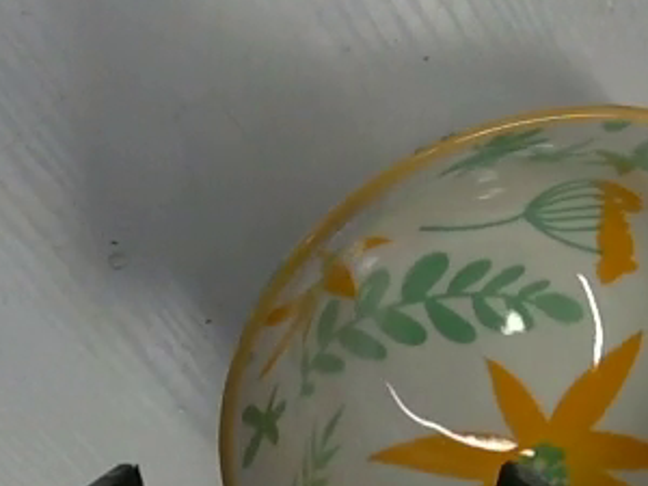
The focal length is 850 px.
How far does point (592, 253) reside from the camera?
0.606 feet

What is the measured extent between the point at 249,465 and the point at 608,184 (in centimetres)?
8.9

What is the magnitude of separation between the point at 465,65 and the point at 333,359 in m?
0.068

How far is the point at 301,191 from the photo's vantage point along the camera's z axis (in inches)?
7.30

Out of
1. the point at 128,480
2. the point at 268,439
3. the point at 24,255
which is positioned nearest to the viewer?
the point at 128,480

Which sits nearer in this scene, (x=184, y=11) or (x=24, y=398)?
(x=184, y=11)

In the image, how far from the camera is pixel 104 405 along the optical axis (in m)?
0.195

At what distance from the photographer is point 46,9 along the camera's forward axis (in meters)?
0.168

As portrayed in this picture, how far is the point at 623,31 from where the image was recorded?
0.183 meters

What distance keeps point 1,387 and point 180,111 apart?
0.075 metres

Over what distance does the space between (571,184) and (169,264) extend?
86mm

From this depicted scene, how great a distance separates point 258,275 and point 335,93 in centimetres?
4.3

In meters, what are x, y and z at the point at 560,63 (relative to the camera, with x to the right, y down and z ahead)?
(0.050, -0.037, 0.184)

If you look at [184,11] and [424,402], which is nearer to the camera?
[184,11]

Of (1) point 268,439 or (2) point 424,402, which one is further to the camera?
(2) point 424,402

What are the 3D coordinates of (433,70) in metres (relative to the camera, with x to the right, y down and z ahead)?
(0.022, -0.035, 0.181)

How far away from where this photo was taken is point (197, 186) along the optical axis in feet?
0.598

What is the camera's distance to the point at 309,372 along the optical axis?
0.181m

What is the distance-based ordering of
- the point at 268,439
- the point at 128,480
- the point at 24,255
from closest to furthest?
the point at 128,480 < the point at 268,439 < the point at 24,255

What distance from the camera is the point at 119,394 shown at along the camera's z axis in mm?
195

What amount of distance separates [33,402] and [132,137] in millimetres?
66

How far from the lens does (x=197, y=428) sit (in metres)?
0.200

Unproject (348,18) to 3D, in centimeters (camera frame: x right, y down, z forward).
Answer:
(0.5, -4.4, 17.6)
